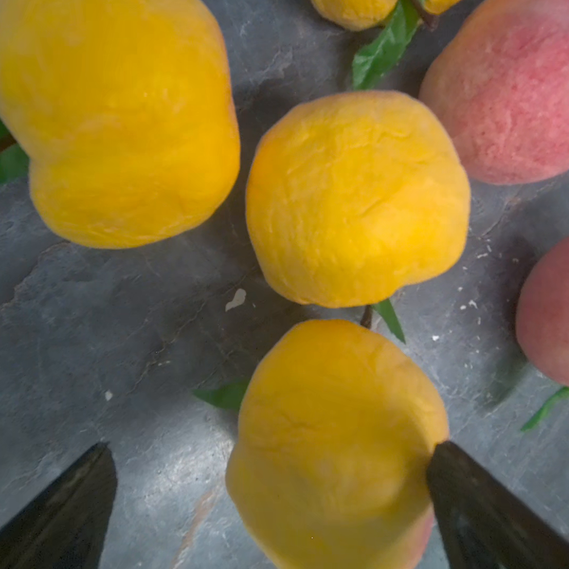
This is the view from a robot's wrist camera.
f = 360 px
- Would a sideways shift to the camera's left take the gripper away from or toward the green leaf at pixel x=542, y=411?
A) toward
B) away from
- B
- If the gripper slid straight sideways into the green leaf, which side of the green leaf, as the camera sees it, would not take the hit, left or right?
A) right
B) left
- A
